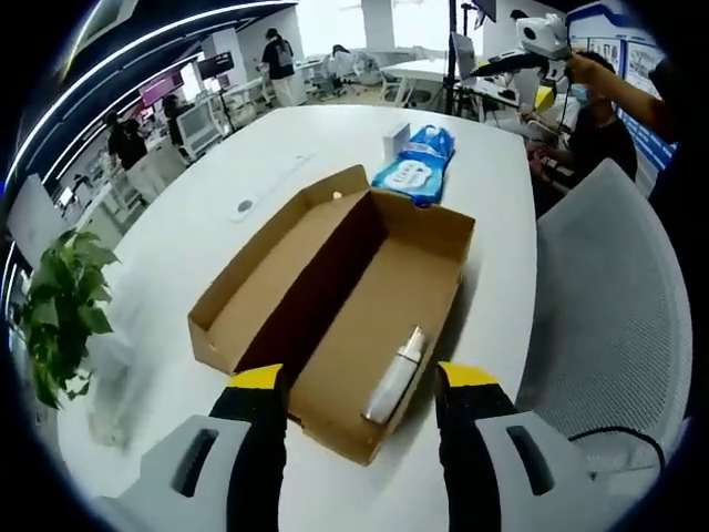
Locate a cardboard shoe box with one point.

(332, 290)

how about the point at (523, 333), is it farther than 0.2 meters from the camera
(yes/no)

Yes.

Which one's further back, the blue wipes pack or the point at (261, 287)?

The blue wipes pack.

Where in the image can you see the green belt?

No green belt visible.

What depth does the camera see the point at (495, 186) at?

0.440 meters.

